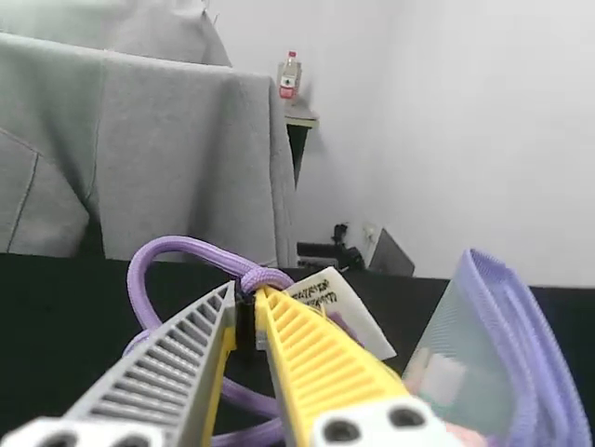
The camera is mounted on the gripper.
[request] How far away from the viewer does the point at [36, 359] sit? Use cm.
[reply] 41 cm
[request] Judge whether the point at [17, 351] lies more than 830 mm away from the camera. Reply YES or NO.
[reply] NO
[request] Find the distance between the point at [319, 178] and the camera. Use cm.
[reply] 206 cm
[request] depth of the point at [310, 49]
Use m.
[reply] 1.87 m
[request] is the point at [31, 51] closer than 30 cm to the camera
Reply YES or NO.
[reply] NO
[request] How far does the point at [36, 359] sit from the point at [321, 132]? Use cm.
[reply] 171 cm
